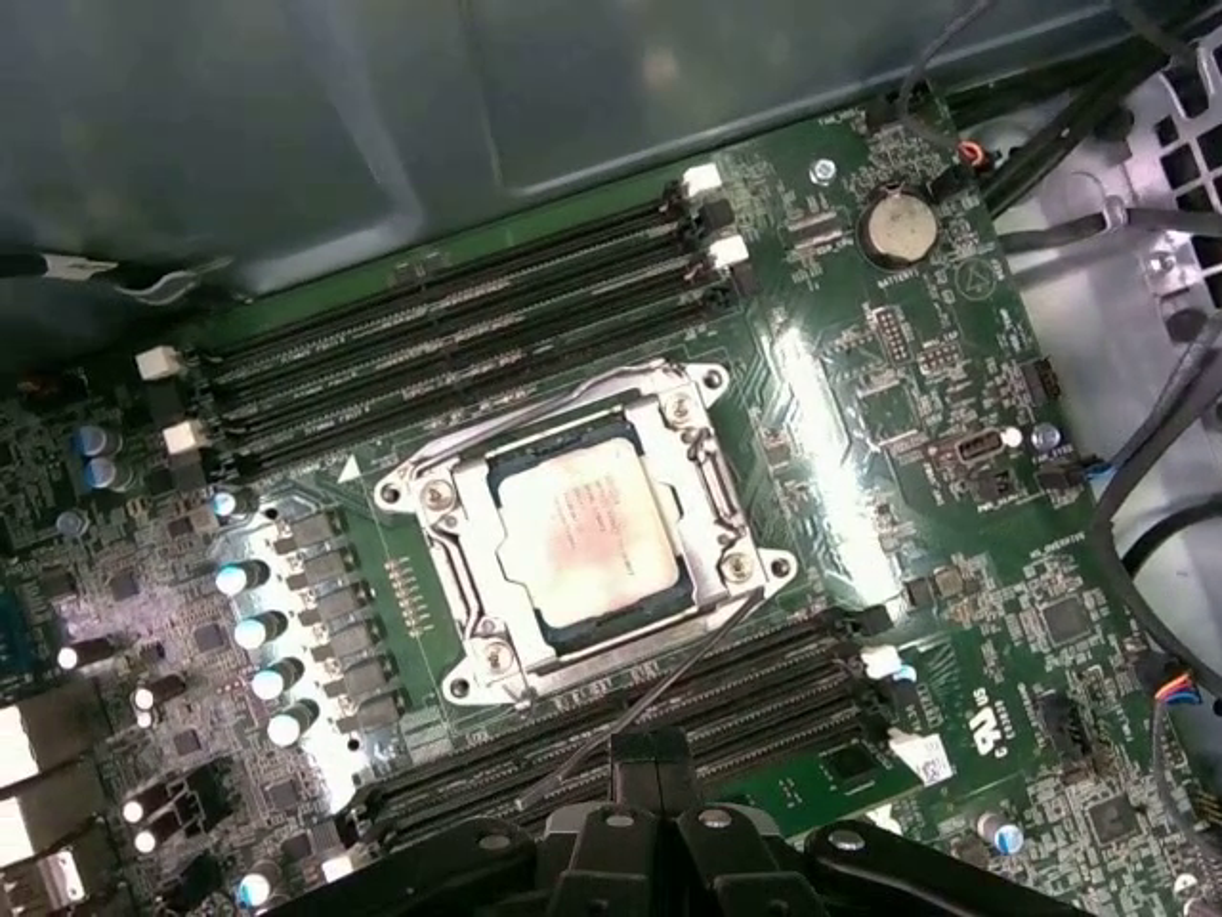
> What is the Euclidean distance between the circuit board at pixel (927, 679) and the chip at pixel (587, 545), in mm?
Around 105 millimeters
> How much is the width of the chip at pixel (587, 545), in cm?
Around 4 centimeters
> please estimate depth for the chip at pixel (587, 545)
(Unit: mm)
Around 202 millimeters
